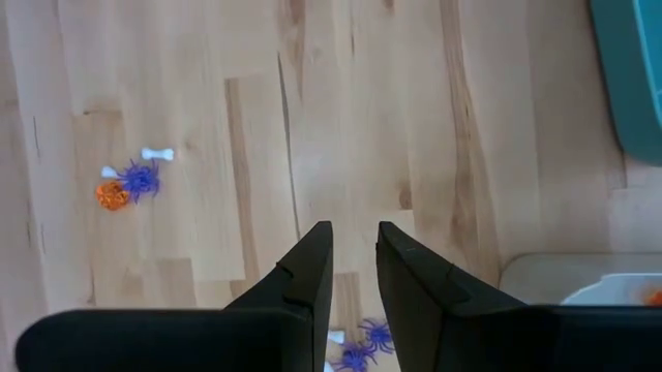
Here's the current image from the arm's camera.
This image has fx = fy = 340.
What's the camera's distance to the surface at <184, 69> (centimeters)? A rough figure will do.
approx. 26 cm
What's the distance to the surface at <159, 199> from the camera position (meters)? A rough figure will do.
approx. 0.26 m
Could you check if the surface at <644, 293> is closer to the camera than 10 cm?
no
